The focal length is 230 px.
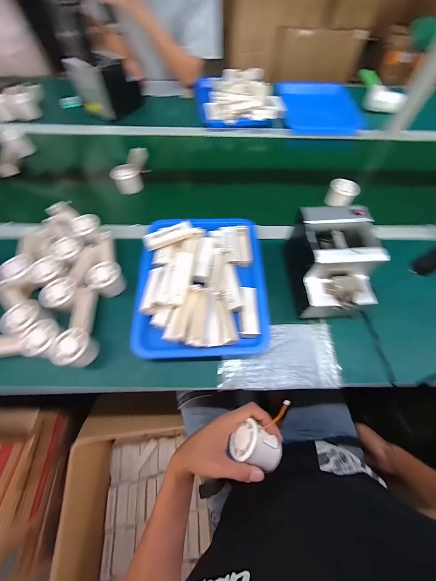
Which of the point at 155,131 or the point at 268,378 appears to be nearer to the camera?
the point at 268,378

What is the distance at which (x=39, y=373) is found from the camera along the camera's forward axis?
0.586 m

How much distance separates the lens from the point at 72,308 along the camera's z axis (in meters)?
0.453

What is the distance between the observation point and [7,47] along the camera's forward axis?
1010 mm

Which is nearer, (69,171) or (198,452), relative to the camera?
(198,452)

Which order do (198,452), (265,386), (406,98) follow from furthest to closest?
(406,98) → (265,386) → (198,452)

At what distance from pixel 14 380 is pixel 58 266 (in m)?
0.300

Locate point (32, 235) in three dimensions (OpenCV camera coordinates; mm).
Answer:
(-421, -127, 526)

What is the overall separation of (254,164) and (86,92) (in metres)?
0.634

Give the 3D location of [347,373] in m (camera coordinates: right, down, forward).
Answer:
(0.277, 0.175, 0.491)

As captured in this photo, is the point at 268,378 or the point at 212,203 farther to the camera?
the point at 212,203

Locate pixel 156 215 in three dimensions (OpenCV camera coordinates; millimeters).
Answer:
(-282, -348, 1058)

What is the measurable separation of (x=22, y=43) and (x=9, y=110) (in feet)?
1.891

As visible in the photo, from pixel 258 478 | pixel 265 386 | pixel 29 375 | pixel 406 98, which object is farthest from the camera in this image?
pixel 406 98

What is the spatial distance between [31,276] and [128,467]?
0.798m

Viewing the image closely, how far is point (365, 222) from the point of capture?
0.424m

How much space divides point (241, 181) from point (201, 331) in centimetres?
77.1

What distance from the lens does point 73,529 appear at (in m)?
0.640

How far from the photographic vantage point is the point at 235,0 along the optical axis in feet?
5.788

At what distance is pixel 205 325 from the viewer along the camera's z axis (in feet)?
1.393

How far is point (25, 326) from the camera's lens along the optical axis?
0.419 m

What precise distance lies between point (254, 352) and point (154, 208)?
84.4 cm

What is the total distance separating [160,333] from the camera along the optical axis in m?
0.461
